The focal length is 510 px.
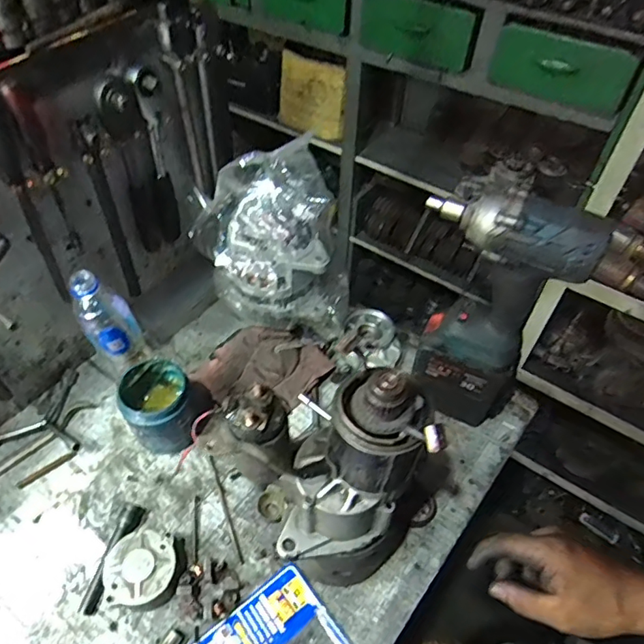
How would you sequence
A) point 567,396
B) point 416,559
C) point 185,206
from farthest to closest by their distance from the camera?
point 567,396 > point 185,206 > point 416,559

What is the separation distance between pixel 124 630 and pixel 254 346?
15.83 inches

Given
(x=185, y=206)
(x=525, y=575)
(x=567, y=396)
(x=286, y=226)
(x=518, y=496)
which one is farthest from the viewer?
(x=518, y=496)

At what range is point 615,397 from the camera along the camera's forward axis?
1213 mm

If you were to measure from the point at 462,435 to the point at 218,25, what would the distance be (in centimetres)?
150.1

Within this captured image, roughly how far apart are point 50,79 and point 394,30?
90.2cm

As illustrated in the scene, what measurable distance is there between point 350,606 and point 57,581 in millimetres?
344

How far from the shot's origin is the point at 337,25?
130.9cm

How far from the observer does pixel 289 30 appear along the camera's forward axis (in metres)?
1.411

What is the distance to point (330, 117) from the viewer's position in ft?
5.072

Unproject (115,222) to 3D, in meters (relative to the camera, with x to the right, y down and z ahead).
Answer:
(-0.274, -0.128, 0.671)

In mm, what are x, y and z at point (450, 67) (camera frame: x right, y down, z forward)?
(282, -560, 1208)

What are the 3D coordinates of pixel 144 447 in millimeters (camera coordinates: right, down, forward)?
(-245, 174, 671)

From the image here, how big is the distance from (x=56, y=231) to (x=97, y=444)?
286 millimetres

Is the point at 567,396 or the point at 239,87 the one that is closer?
the point at 567,396

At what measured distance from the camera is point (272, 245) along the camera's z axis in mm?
690

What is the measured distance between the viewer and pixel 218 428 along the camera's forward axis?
1.349ft

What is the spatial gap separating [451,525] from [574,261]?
0.342 metres

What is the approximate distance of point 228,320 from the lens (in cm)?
83.2

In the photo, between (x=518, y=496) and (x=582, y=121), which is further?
(x=518, y=496)

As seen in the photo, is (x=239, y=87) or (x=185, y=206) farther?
(x=239, y=87)

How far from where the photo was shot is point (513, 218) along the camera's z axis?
485 millimetres

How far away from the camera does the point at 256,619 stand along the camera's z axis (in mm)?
539
